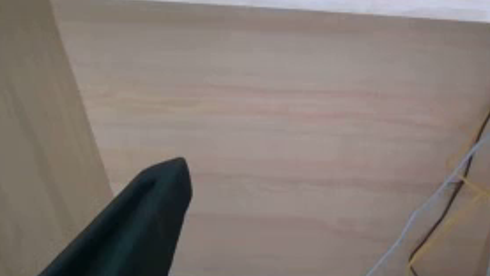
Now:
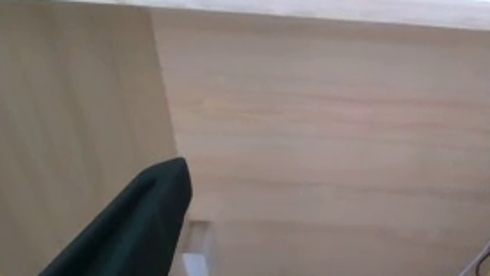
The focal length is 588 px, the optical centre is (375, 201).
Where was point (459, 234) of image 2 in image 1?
[387, 225]
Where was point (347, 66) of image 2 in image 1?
[251, 56]
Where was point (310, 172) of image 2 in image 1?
[229, 163]
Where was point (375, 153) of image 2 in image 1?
[292, 143]
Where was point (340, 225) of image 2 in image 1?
[267, 217]
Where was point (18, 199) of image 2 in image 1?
out of view
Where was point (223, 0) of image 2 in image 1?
out of view
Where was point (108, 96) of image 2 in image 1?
out of view
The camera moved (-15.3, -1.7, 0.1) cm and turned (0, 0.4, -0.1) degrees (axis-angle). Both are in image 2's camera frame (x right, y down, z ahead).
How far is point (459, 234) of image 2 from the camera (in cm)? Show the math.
In image 1: (387, 225)
Lens distortion: small
Corrected for the turn = (387, 225) rotated by (0, -0.4, 0.1) degrees = (383, 225)
Parallax in x = 383 − 459 = -76 px
Pixels from centre = 383 − 375 = 8 px
Depth = (focal length × move right − pixels from centre × move ahead) ÷ parallax = (588 × (-15.3) − 8 × 0.1) ÷ (-76) = (-8996.4 − 0.8) ÷ (-76) = -8997.2 ÷ (-76) = 118.4 cm
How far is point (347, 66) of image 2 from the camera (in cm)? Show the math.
In image 1: (251, 56)
Lens distortion: small
Corrected for the turn = (251, 56) rotated by (0, -0.4, 0.1) degrees = (247, 56)
Parallax in x = 247 − 347 = -100 px
Pixels from centre = 247 − 375 = -128 px
Depth = (focal length × move right − pixels from centre × move ahead) ÷ parallax = (588 × (-15.3) − (-128) × 0.1) ÷ (-100) = (-8996.4 − (-12.8)) ÷ (-100) = -8983.6 ÷ (-100) = 89.8 cm
